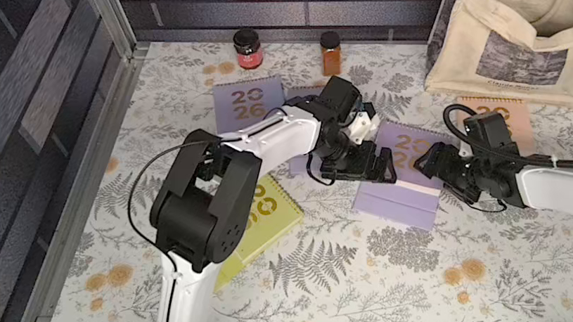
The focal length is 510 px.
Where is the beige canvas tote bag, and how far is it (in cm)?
(538, 18), 112.2 cm
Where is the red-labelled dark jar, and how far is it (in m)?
(248, 49), 1.130 m
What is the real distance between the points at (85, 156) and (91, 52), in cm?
22.6
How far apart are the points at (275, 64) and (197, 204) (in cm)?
66.2
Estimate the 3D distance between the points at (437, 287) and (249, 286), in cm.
32.2
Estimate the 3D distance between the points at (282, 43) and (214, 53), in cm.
16.4
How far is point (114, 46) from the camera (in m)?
1.249
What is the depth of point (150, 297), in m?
0.861
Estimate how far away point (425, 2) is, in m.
1.193
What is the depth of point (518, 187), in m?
0.711
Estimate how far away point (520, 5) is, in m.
1.148
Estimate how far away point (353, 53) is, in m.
1.219
